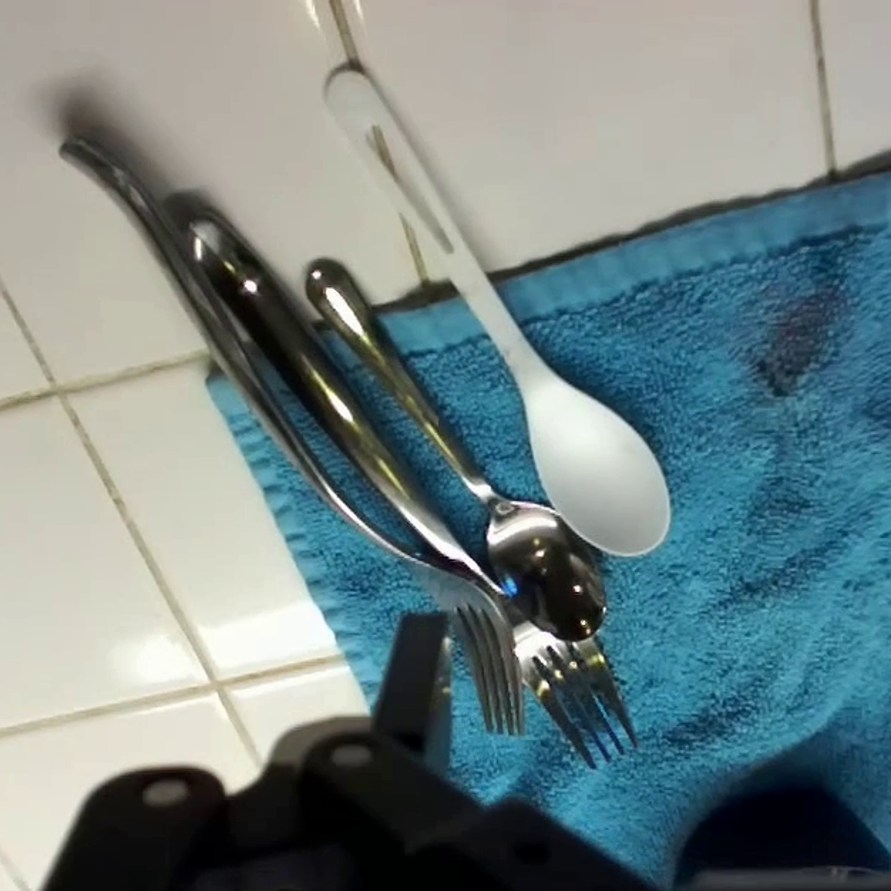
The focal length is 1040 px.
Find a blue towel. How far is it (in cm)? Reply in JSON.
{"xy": [823, 336], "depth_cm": 28.3}
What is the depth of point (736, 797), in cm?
37.3
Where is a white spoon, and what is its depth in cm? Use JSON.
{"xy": [589, 450], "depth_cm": 29.8}
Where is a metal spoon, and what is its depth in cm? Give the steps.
Location: (545, 567)
Opposite edges: (306, 293), (598, 628)
Size in the image = sqrt((598 - 306)^2 + (628 - 293)^2) = 444 px
Physical size ≈ 13.3 cm
Distance = focal length * physical size / size in the image = 1040 * 13.3 / 444 = 31.2 cm
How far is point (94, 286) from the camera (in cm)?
28.3
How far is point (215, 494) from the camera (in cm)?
31.5
